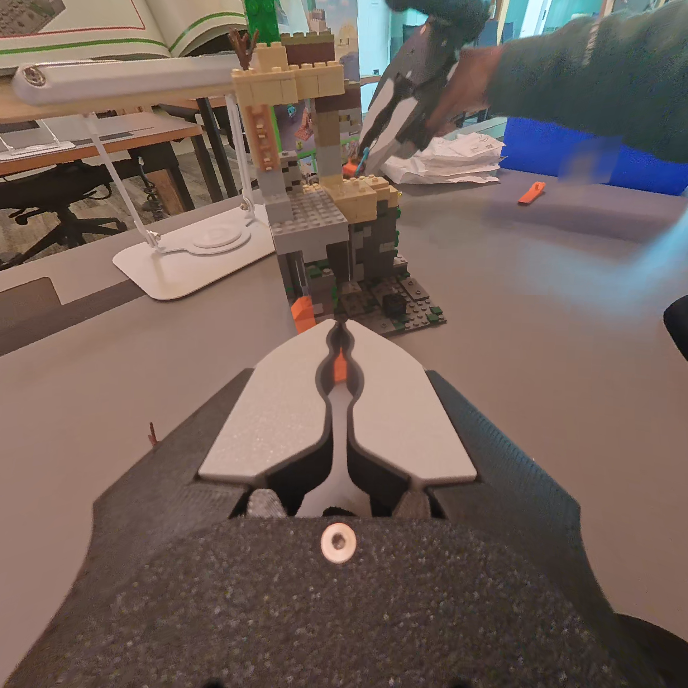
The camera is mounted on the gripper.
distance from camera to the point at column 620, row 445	17.2cm.
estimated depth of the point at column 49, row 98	21.5cm.
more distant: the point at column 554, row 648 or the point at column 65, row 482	The point at column 65, row 482.
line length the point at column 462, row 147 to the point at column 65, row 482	67.5cm.
